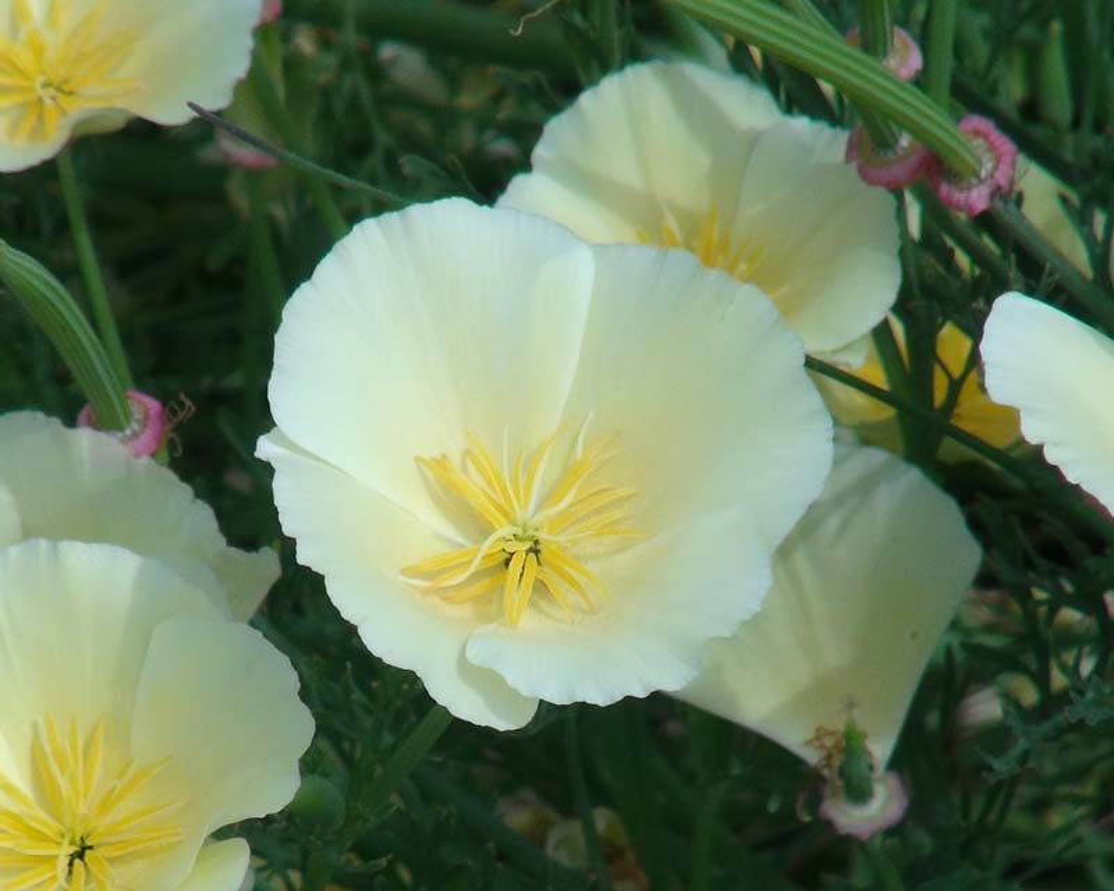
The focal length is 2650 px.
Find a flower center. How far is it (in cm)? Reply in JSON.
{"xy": [528, 525], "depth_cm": 26.1}
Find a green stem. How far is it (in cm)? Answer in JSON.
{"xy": [91, 267], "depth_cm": 28.8}
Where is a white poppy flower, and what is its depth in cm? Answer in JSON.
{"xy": [535, 455], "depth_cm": 26.6}
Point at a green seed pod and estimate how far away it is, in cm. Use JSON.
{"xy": [857, 766], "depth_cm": 26.6}
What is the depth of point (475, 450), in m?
0.27
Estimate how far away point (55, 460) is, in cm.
26.5
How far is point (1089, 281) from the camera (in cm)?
28.5
